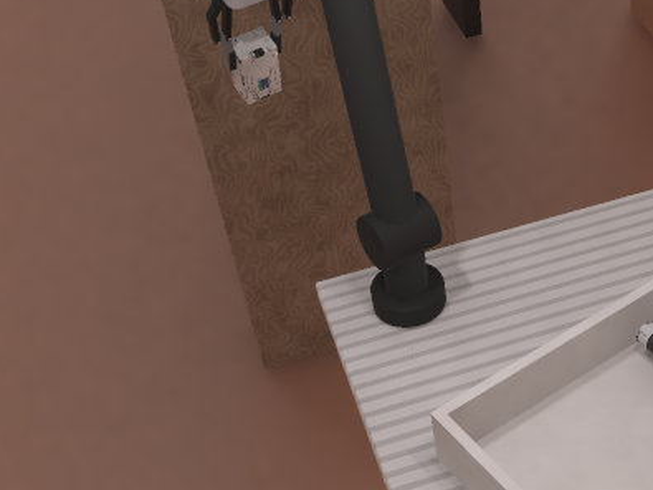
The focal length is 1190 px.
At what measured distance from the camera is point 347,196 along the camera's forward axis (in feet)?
7.617

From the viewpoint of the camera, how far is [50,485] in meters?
2.409

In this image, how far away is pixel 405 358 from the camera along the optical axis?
1441 millimetres

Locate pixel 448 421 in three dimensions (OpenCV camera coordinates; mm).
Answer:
(130, 187, 1257)

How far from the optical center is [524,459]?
1292mm

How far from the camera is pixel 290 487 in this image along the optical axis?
7.566ft

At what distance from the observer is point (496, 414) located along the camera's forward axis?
4.318ft

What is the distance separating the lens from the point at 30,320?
9.172ft

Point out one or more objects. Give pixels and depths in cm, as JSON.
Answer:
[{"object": "box", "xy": [255, 65], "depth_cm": 161.8}]

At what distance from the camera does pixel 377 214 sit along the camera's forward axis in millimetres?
1398

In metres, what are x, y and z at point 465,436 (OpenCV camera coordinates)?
(0.145, 0.200, 1.238)
